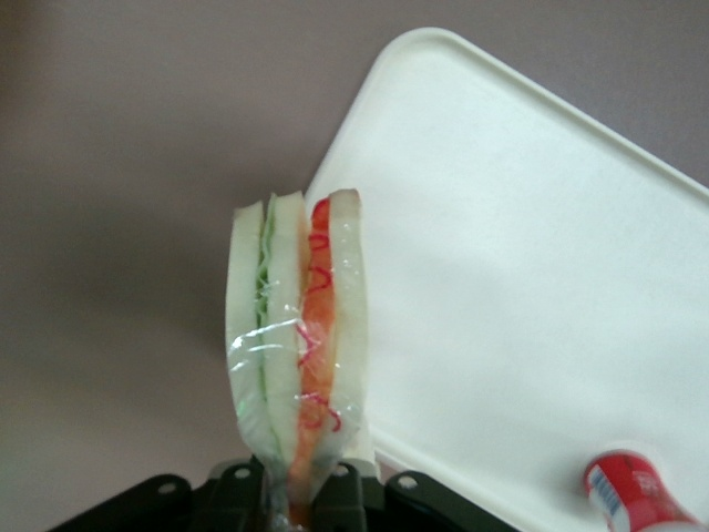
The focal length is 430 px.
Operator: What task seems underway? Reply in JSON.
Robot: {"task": "moving a wrapped sandwich, possibly onto or off a white tray", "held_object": "wrapped sandwich"}
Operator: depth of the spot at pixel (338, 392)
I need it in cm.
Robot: 12.1 centimeters
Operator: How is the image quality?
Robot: Slightly soft and grainy, with dim, uneven lighting.
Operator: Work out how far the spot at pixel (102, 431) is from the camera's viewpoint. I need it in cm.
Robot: 35.3 centimeters
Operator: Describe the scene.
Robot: A black gripper at the bottom of the view holds a layered sandwich in clear plastic wrap. Beside it is a white tray with rounded corners on a plain greyish-brown surface. A red and white cylindrical item is partly visible at the lower right.
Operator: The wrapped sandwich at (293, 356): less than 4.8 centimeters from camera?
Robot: no
